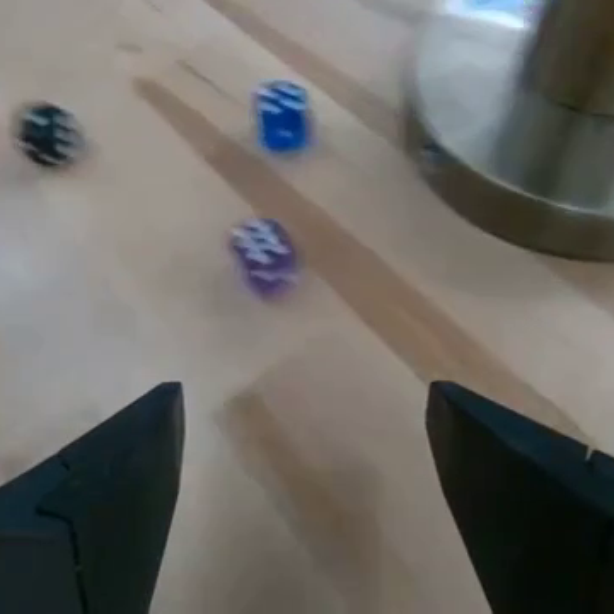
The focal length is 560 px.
[request] With respect to the gripper, is the metal stand at (608, 127) located on the left or on the right?
a) right b) left
[reply] a
[request] Find the gripper-frame vertical offset from the pointing axis to the metal stand at (608, 127).
a) down 50mm b) up 50mm
[reply] b
